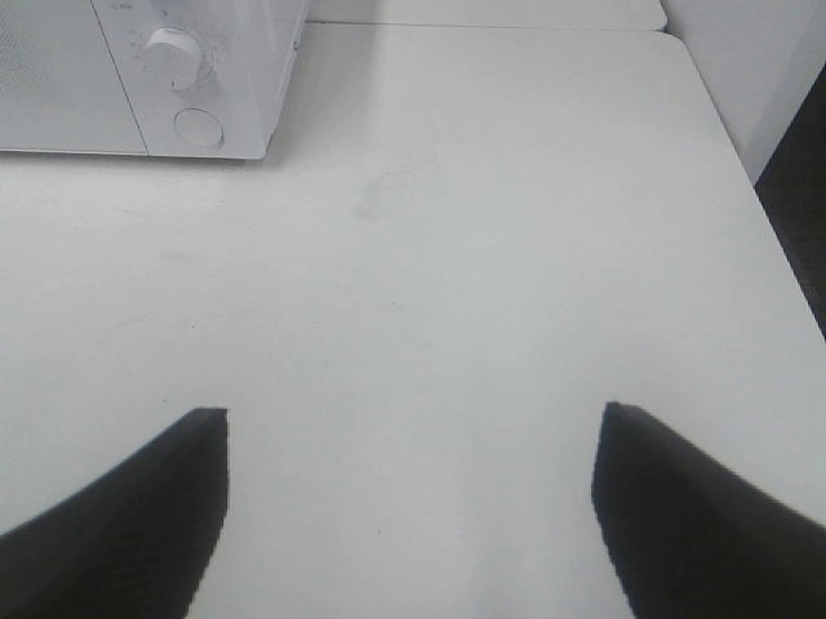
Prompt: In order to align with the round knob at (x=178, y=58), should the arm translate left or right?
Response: Left.

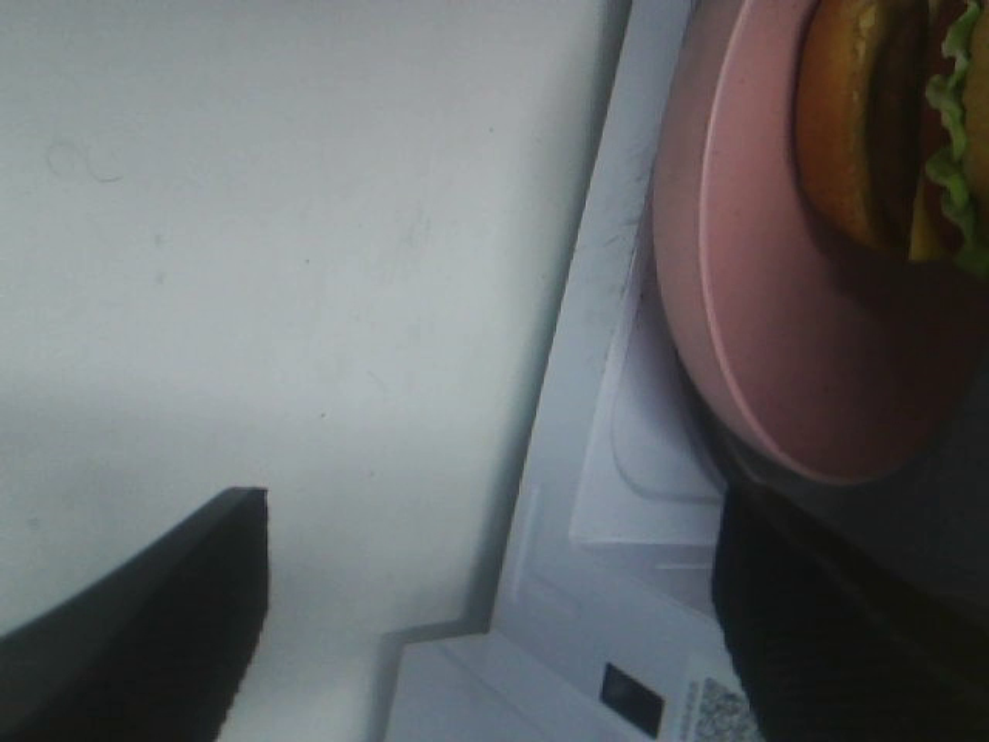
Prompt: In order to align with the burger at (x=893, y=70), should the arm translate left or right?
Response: Right.

